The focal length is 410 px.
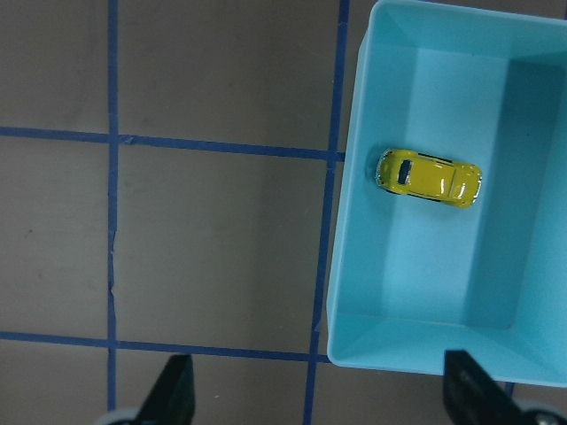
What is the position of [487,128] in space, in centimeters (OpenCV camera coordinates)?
(21.5, -8.8, 44.2)

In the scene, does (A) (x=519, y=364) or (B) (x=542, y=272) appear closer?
(A) (x=519, y=364)

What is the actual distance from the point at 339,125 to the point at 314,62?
0.231ft

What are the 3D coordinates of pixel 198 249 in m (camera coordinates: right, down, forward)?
(-0.103, 0.045, 0.467)

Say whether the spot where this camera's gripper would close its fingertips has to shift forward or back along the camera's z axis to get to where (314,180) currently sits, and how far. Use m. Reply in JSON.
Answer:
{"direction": "forward", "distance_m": 0.292}

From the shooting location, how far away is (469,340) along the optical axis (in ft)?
1.476

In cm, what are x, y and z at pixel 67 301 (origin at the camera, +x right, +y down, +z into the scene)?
(-25.8, 10.7, 47.8)

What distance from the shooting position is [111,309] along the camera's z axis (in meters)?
0.480

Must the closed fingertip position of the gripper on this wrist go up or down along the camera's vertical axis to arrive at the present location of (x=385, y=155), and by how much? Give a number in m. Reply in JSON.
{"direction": "up", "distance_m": 0.117}

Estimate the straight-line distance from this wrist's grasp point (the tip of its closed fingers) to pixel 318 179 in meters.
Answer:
0.307

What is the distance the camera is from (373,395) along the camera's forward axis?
0.497 meters

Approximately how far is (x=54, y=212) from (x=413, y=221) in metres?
0.403

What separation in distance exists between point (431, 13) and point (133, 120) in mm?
312

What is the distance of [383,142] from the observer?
44.2 centimetres

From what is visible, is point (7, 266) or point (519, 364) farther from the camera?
point (7, 266)

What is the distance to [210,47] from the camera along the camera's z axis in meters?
0.429

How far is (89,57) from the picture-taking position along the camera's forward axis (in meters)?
0.431

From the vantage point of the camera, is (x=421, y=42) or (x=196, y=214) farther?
(x=196, y=214)

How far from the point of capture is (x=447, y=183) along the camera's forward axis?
420 mm

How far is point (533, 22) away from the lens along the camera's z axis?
0.334 meters

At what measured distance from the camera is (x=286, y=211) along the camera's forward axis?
0.458m

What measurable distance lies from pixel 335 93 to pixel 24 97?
33.4cm

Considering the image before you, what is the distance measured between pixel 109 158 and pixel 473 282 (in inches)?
17.06

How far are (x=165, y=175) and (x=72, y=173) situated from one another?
0.103m

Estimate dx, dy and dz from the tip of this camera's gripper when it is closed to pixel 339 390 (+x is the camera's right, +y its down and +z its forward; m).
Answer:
(0.051, 0.159, 0.337)
